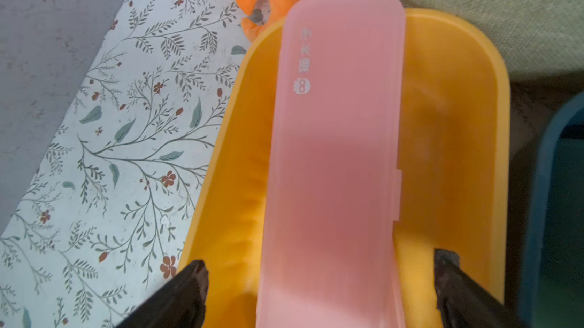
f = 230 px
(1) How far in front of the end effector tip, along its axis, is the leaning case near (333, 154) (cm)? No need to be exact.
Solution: The leaning case near (333, 154) is 6 cm ahead.
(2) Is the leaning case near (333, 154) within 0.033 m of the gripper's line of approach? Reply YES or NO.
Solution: YES
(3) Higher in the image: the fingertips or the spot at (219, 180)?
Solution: In the image, the spot at (219, 180) appears higher than the fingertips.
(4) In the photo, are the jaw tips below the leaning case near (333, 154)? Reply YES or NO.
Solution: YES.
